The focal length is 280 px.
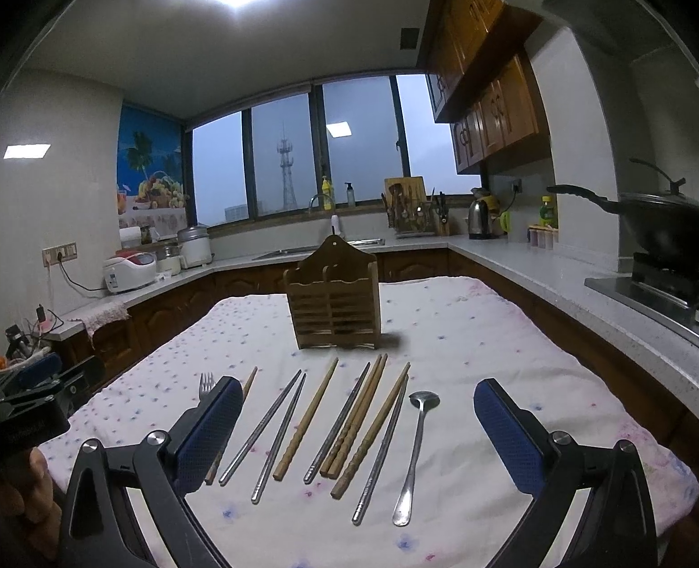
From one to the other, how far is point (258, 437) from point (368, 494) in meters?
0.132

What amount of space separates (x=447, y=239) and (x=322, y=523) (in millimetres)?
1577

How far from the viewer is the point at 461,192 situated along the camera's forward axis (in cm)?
191.1

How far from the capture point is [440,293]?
2.108 ft

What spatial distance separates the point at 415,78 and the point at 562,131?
1.645 m

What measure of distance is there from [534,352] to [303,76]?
2334mm

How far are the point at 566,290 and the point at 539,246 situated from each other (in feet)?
2.189

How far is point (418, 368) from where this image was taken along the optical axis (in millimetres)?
345

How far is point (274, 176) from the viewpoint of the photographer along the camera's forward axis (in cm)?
206.9

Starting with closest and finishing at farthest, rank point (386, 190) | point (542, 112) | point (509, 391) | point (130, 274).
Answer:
point (509, 391)
point (542, 112)
point (130, 274)
point (386, 190)

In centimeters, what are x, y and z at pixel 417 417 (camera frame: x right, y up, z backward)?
(6.8, -13.5, -25.2)

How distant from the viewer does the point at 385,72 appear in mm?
1707

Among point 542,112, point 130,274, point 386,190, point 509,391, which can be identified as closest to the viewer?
point 509,391

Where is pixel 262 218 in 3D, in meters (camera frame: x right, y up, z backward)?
(-0.679, 0.513, -2.054)

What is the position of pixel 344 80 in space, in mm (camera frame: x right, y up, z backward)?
(-55, 1667, -1823)

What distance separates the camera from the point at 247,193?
2115 millimetres

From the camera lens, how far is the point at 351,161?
1.983 m

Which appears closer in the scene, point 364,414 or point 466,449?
point 466,449

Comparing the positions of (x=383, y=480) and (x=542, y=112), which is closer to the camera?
(x=383, y=480)

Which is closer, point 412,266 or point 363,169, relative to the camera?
point 412,266

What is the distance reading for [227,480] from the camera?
0.181m

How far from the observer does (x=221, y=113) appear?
6.320 feet

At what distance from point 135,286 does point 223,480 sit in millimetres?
1375
